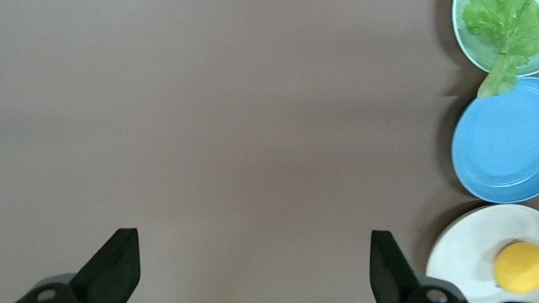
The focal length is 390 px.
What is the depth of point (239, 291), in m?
0.63
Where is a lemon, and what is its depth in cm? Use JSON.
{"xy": [522, 267], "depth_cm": 60.1}
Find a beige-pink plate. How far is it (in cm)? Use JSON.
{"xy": [464, 255], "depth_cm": 63.7}
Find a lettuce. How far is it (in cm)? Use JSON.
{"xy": [505, 19], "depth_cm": 53.3}
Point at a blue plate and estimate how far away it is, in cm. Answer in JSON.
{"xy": [516, 140], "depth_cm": 59.2}
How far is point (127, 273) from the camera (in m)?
0.14
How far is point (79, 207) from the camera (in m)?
0.58
